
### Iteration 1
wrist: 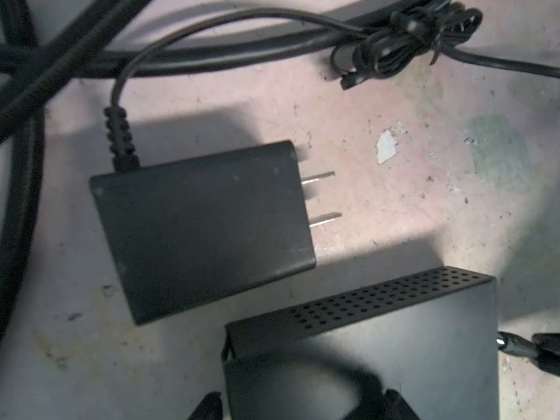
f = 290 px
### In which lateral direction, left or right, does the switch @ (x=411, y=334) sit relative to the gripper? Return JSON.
{"value": "right"}


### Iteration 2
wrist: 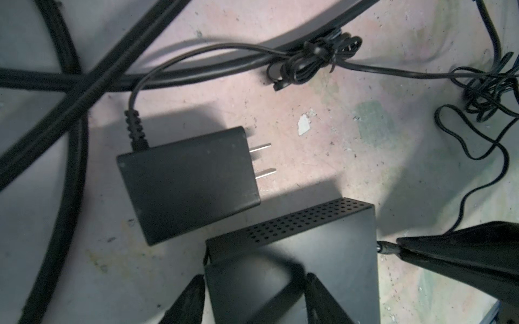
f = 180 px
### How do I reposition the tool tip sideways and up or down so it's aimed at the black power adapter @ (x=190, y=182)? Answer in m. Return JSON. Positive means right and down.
{"right_m": -0.025, "down_m": -0.051}

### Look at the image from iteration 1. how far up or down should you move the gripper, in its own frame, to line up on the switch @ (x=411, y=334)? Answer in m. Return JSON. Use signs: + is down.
{"down_m": -0.017}

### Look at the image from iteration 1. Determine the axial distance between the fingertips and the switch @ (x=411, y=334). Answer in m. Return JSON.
{"value_m": 0.010}

